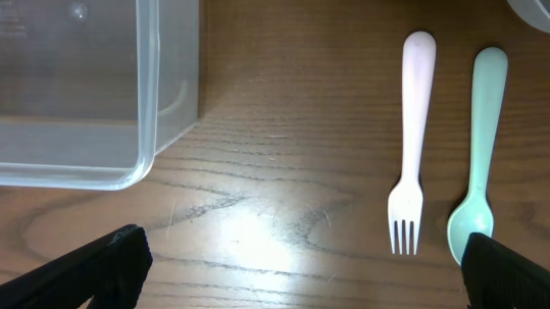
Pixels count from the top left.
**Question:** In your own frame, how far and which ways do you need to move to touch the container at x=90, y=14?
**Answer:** 151 mm to the left / 52 mm up / 174 mm forward

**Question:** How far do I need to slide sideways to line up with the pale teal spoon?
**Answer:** 125 mm to the right

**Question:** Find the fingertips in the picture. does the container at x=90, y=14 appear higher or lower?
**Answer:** higher

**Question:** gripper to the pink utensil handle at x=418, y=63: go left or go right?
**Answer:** right

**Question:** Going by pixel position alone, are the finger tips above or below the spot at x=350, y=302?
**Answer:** above

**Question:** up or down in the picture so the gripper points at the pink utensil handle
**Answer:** up

